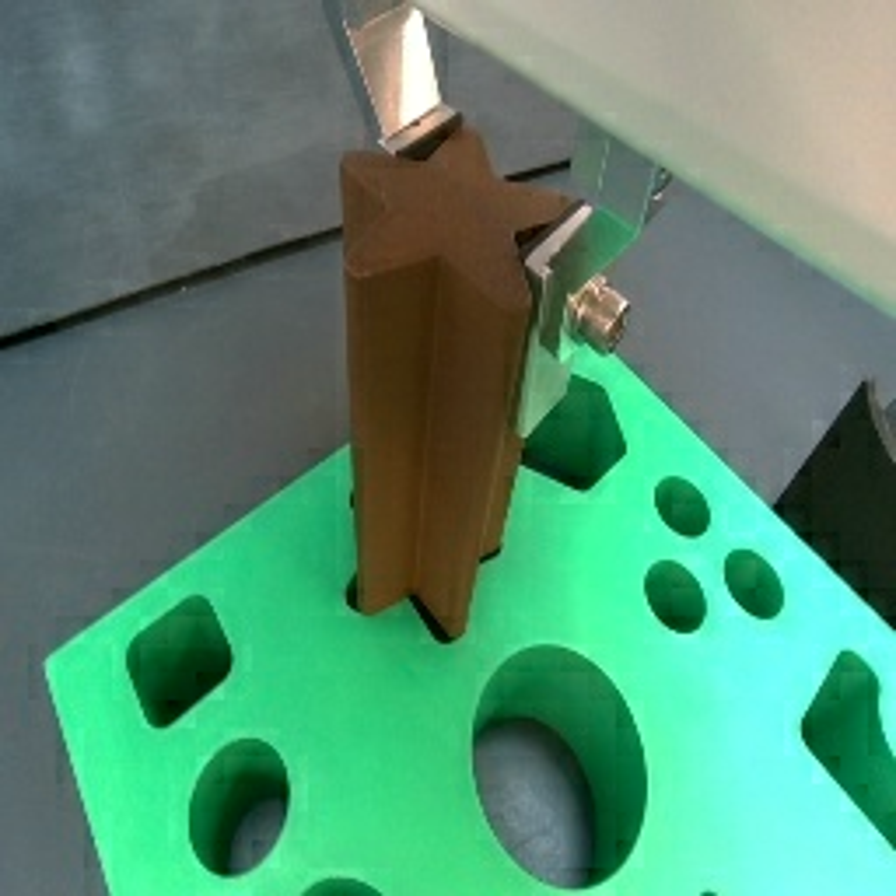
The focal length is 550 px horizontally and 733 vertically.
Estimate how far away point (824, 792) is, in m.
0.16
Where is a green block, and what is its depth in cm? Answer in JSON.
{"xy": [708, 677], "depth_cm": 17.8}
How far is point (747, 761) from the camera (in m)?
0.17
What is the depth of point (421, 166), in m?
0.13
